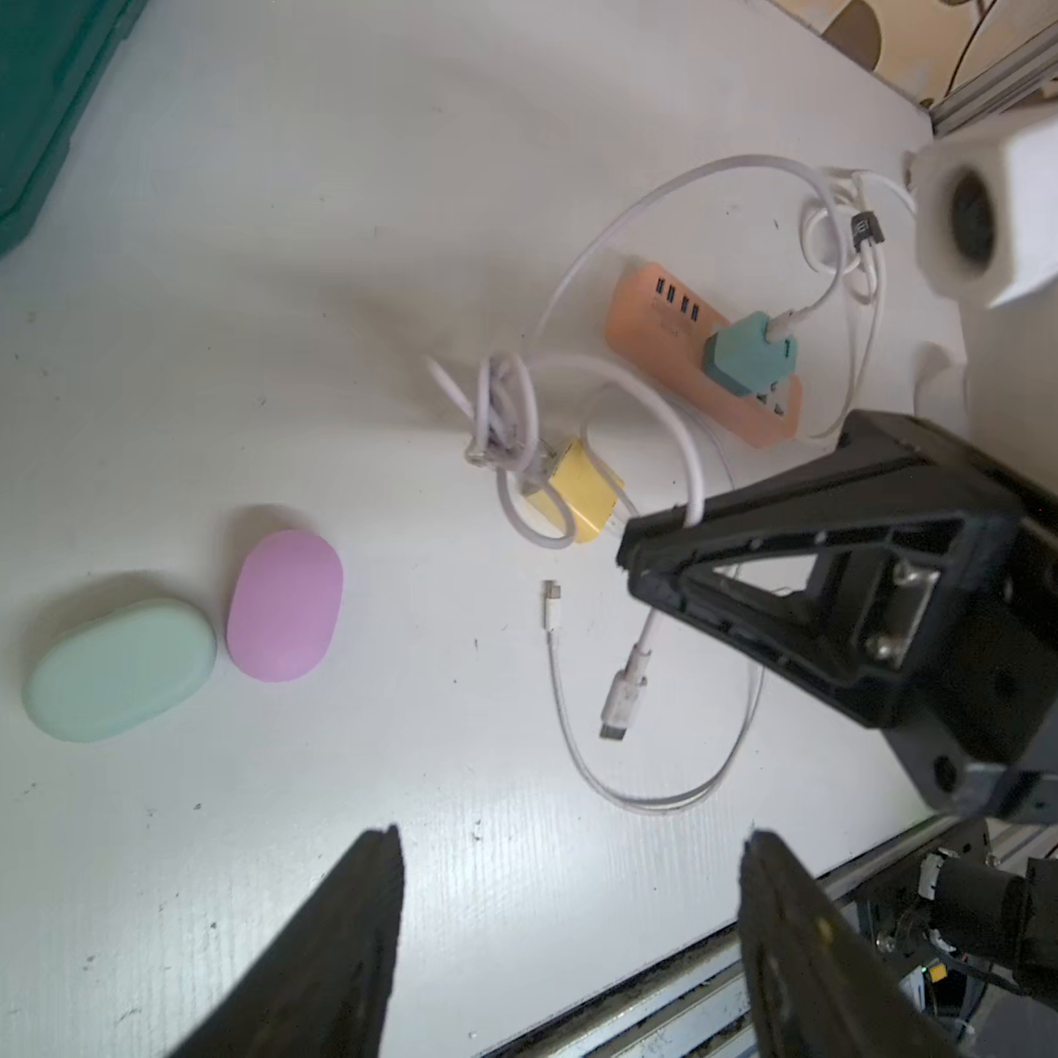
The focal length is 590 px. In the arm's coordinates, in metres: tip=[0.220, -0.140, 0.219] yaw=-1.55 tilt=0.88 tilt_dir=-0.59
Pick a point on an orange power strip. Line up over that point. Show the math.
Orange power strip: at (651, 315)
Where the gripper would land: (307, 738)
Error right in the image ≈ 0.174 m
Error up in the image ≈ 0.228 m
Image right, in the arm's axes = (cos(yaw), sin(yaw)) = (cos(-1.55), sin(-1.55)) = (0.021, -1.000)
Image up, in the arm's axes = (-sin(yaw), cos(yaw)) = (1.000, 0.021)
Move = error right · image right + error up · image up = 0.174 · (0.021, -1.000) + 0.228 · (1.000, 0.021) = (0.232, -0.169) m
Target = tip + move = (0.220, -0.140) + (0.232, -0.169) = (0.452, -0.309) m
Distance to move = √(0.232² + (-0.169)²) = 0.287 m
Lined up before moving (within 0.02 m)? 0.287 ≥ 0.02, so no
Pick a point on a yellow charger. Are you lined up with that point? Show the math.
Yellow charger: at (584, 489)
Where the gripper would land: (307, 738)
Error right in the image ≈ 0.126 m
Error up in the image ≈ 0.117 m
Image right, in the arm's axes = (cos(yaw), sin(yaw)) = (cos(-1.55), sin(-1.55)) = (0.021, -1.000)
Image up, in the arm's axes = (-sin(yaw), cos(yaw)) = (1.000, 0.021)
Move = error right · image right + error up · image up = 0.126 · (0.021, -1.000) + 0.117 · (1.000, 0.021) = (0.120, -0.124) m
Target = tip + move = (0.220, -0.140) + (0.120, -0.124) = (0.340, -0.264) m
Distance to move = √(0.120² + (-0.124)²) = 0.173 m
Lined up (within 0.02 m)? 0.173 ≥ 0.02, so no
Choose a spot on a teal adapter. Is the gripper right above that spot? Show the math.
Teal adapter: at (748, 354)
Where the gripper would land: (307, 738)
Error right in the image ≈ 0.220 m
Error up in the image ≈ 0.201 m
Image right, in the arm's axes = (cos(yaw), sin(yaw)) = (cos(-1.55), sin(-1.55)) = (0.021, -1.000)
Image up, in the arm's axes = (-sin(yaw), cos(yaw)) = (1.000, 0.021)
Move = error right · image right + error up · image up = 0.220 · (0.021, -1.000) + 0.201 · (1.000, 0.021) = (0.206, -0.216) m
Target = tip + move = (0.220, -0.140) + (0.206, -0.216) = (0.426, -0.356) m
Distance to move = √(0.206² + (-0.216)²) = 0.298 m
Lined up (within 0.02 m)? 0.298 ≥ 0.02, so no
